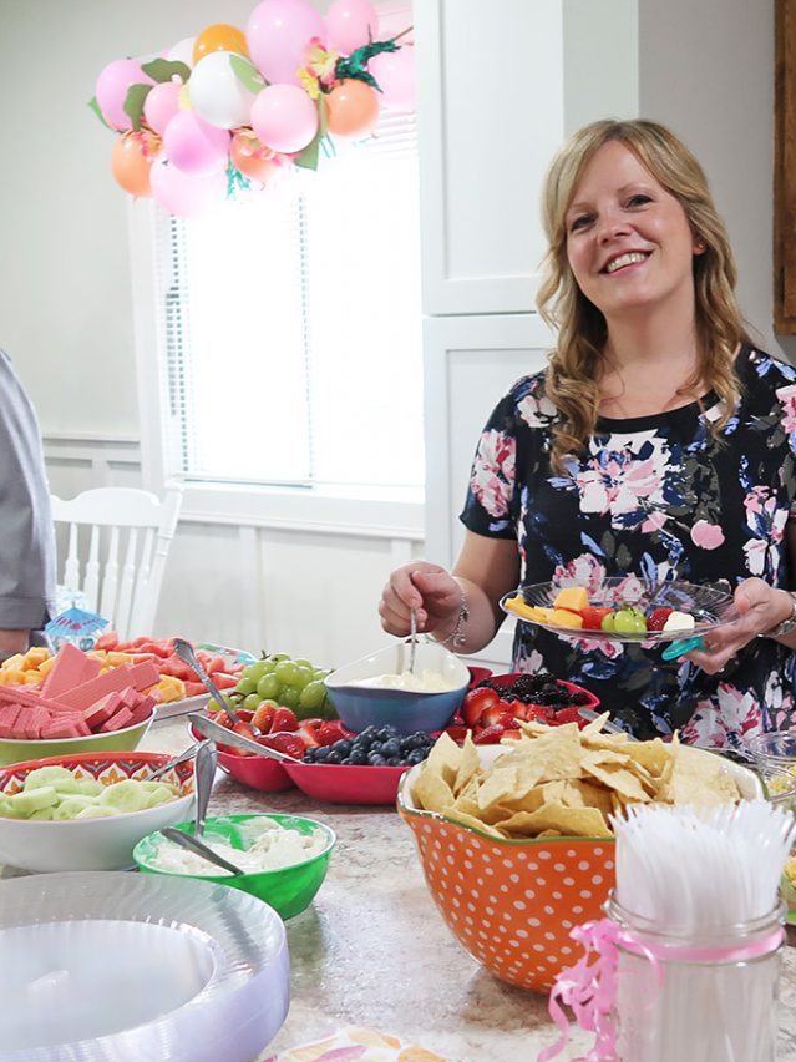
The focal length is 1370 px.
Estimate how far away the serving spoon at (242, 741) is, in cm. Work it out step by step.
Edge pixels: (188, 716), (283, 761)
Physical size across the view ≈ 10.9 cm
Size in the image = √((283 - 188)² + (761 - 716)²) = 105 px
Depth = focal length · physical size / size in the image = 1370 · 10.9 / 105 = 142.2 cm
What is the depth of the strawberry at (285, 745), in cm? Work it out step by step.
Edge pixels: (260, 736), (305, 753)
Physical size across the view ≈ 5.2 cm
Size in the image = √((305 - 260)² + (753 - 736)²) = 48 px
Depth = focal length · physical size / size in the image = 1370 · 5.2 / 48 = 148.4 cm
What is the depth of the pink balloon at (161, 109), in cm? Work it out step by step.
Edge pixels: (179, 82), (148, 127)
Physical size across the view ≈ 16.7 cm
Size in the image = √((179 - 148)² + (127 - 82)²) = 55 px
Depth = focal length · physical size / size in the image = 1370 · 16.7 / 55 = 416.0 cm
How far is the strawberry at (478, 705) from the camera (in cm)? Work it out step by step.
Edge pixels: (475, 688), (475, 728)
Physical size across the view ≈ 4.5 cm
Size in the image = 728 - 688 = 40 px
Depth = focal length · physical size / size in the image = 1370 · 4.5 / 40 = 154.1 cm
